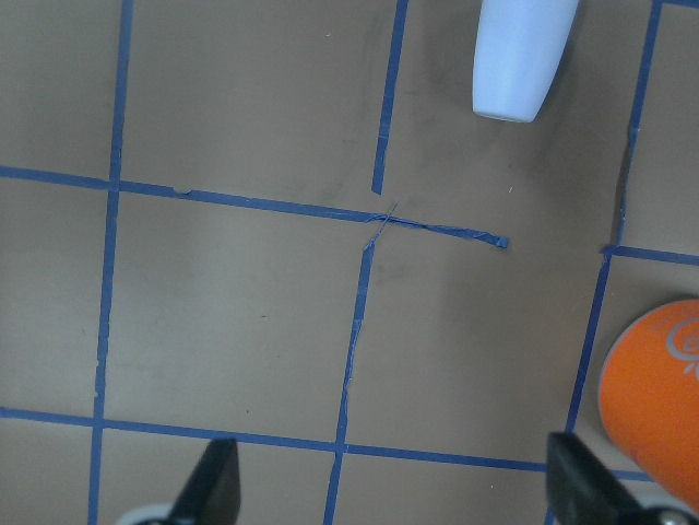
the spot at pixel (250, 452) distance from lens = 518 mm
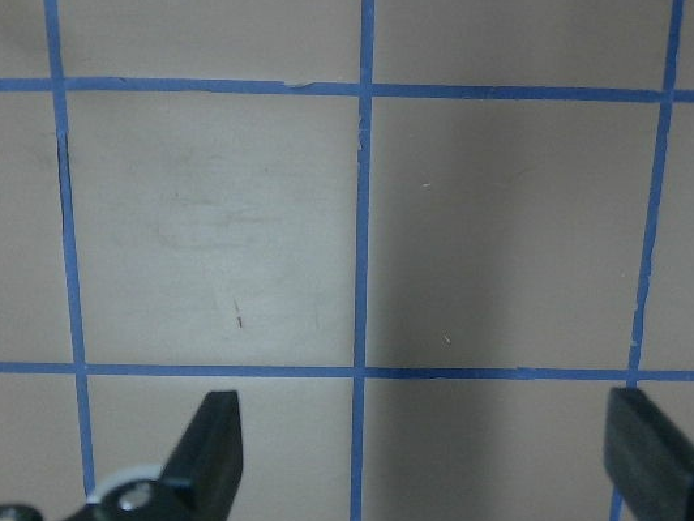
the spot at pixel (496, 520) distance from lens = 558 mm
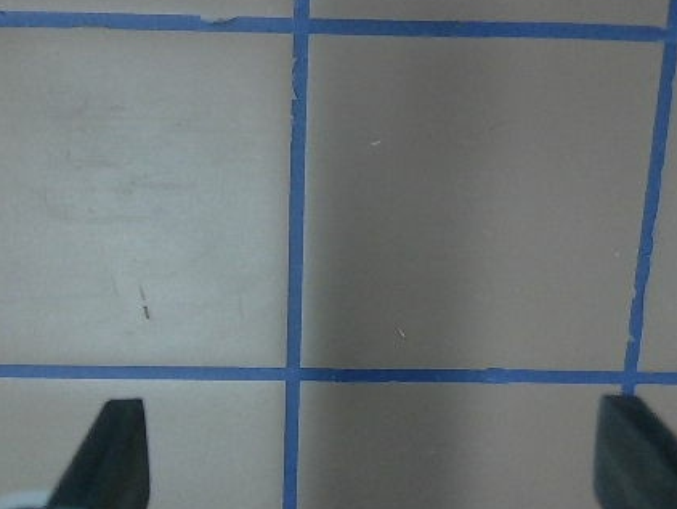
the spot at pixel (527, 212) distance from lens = 509 mm
